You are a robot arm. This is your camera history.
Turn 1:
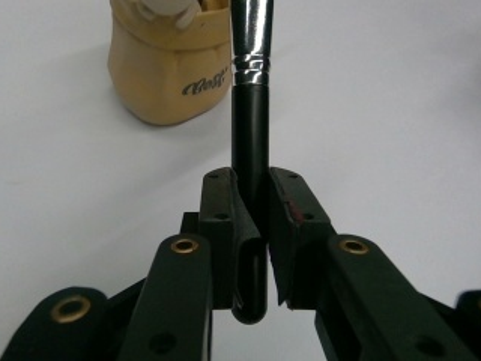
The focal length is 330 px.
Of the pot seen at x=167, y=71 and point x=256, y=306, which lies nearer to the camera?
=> Point x=256, y=306 is closer to the camera.
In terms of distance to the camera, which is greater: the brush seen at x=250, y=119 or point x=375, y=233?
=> Point x=375, y=233 lies farther out.
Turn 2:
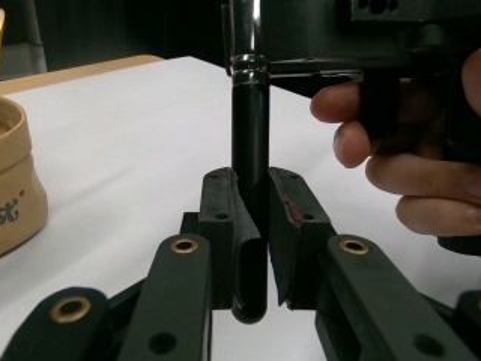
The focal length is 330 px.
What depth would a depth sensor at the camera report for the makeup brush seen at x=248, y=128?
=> Around 3.5 inches.
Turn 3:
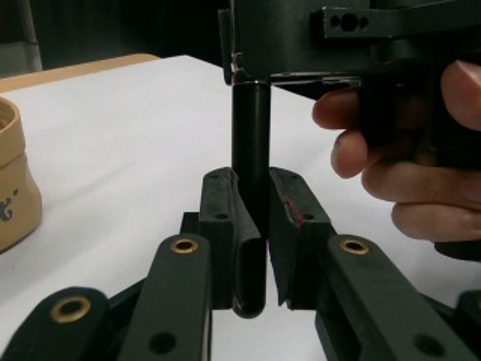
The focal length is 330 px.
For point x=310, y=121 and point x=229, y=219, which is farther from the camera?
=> Point x=310, y=121.
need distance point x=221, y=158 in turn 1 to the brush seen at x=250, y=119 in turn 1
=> About 4.9 inches apart.
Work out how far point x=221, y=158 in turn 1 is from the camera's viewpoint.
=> The camera is 8.3 inches from point x=221, y=158 in turn 1.
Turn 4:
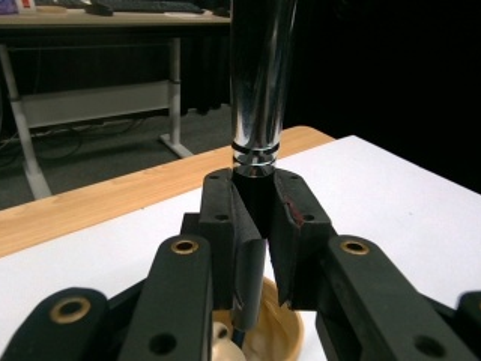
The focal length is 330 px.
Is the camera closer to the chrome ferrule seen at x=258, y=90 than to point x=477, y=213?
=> Yes
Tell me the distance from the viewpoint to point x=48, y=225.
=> I'd estimate 13.2 inches.
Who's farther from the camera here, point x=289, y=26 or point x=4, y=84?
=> I think point x=4, y=84.
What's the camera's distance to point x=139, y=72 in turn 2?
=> It's 18.9 inches away.
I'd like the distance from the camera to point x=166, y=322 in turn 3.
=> I'd estimate 2.0 inches.
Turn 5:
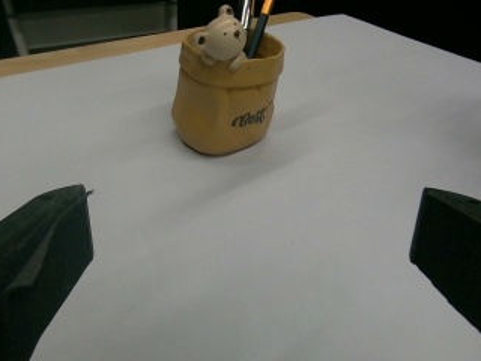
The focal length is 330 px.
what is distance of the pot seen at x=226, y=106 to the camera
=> About 9.1 inches.
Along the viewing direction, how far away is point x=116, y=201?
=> That's 8.4 inches.
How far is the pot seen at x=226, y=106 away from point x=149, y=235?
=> That's roughly 4.1 inches.
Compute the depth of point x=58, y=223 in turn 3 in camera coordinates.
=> Somewhere near 8.4 inches.
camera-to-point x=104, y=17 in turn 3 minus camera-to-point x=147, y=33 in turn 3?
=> It's 25.7 inches deeper.
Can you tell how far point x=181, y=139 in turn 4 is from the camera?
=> Roughly 78.9 inches from the viewpoint.
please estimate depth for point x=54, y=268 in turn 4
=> Looks like 10.6 inches.
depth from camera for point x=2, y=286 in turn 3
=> Maybe 6.7 inches.
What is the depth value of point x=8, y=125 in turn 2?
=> It's roughly 7.4 inches from the lens.
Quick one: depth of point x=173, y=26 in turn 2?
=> It's roughly 52.5 inches from the lens.
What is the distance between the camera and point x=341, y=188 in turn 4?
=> 17.0 inches.
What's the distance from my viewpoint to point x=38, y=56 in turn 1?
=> I'd say 8.8 inches.
